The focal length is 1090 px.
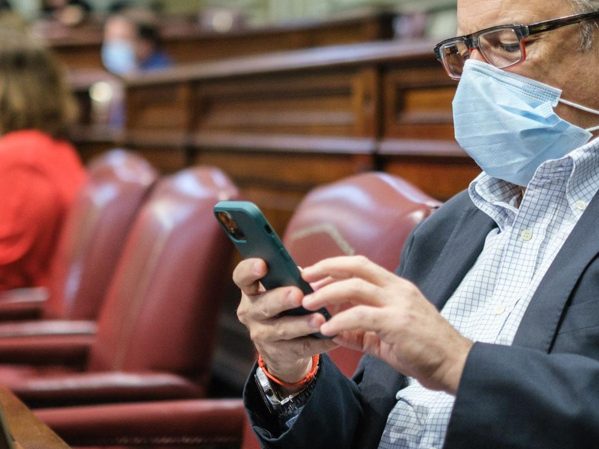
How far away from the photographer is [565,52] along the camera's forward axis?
1.28 metres

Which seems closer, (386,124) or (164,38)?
(386,124)

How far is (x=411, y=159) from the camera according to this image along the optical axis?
2.59 meters

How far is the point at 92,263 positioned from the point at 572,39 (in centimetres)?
177

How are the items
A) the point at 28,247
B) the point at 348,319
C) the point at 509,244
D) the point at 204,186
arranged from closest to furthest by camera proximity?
the point at 348,319 < the point at 509,244 < the point at 204,186 < the point at 28,247

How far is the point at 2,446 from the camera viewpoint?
2.82 ft

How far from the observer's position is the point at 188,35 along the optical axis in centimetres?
814

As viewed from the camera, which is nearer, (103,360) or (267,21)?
(103,360)

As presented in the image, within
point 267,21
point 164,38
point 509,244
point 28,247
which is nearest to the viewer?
point 509,244

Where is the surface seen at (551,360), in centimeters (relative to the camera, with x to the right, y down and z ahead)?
(24, 13, 104)

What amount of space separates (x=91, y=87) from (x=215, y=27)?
106 inches

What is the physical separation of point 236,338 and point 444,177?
1.69 m

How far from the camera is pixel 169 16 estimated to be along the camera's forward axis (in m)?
10.3

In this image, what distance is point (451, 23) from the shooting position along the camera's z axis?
6168mm

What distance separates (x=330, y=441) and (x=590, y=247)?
385 mm

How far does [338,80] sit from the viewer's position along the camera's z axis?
9.92 ft

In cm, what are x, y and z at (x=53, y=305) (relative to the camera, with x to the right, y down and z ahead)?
(-67, 22, 295)

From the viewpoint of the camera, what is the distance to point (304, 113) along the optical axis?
3.24 meters

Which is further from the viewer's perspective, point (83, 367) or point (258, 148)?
point (258, 148)

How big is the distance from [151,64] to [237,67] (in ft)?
12.0

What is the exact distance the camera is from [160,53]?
7.43 metres

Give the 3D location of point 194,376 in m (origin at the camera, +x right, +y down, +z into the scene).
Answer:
(-0.21, 0.31, 2.22)

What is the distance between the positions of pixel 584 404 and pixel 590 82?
440mm
